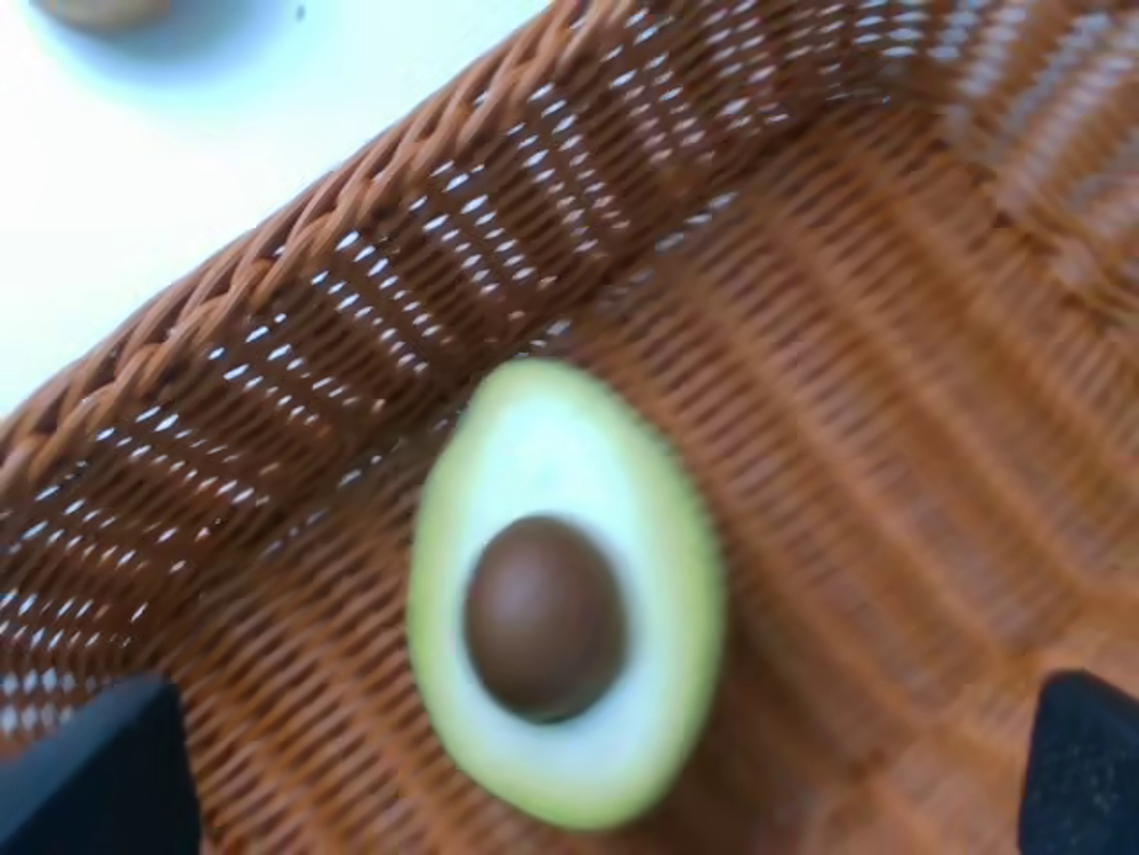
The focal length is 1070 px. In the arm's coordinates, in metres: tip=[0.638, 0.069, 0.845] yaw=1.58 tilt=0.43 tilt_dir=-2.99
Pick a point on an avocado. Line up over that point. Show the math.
Avocado: pixel (565, 613)
Going straight down, the gripper lands at: (619, 622)
Error right in the picture ≈ -0.009 m
Error up in the picture ≈ 0.002 m
Picture right, in the arm's axes = (cos(yaw), sin(yaw)) = (cos(1.58), sin(1.58)) = (-0.009, 1.000)
Picture up, in the arm's axes = (-sin(yaw), cos(yaw)) = (-1.000, -0.009)
Move = error right × picture right + error up × picture up = -0.009 × (-0.009, 1.000) + 0.002 × (-1.000, -0.009) = (-0.002, -0.009) m
Target = tip + move = (0.638, 0.069) + (-0.002, -0.009) = (0.636, 0.060) m
Distance to move = √((-0.002)² + (-0.009)²) = 0.009 m
Lined up to begin with (within 0.02 m)? 0.009 < 0.02, so yes
